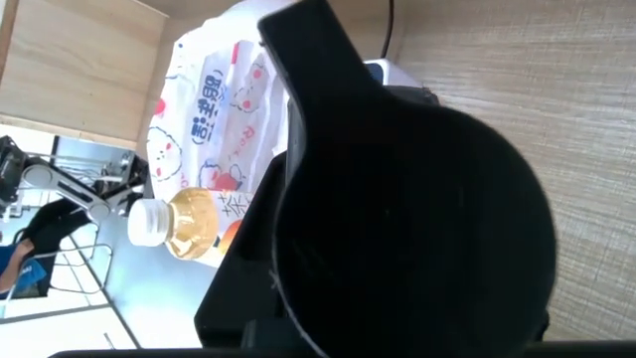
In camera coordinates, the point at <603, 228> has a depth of 21.2 centimeters.
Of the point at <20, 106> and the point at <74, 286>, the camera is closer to the point at <20, 106>.
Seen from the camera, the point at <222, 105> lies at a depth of 45.9 centimeters.
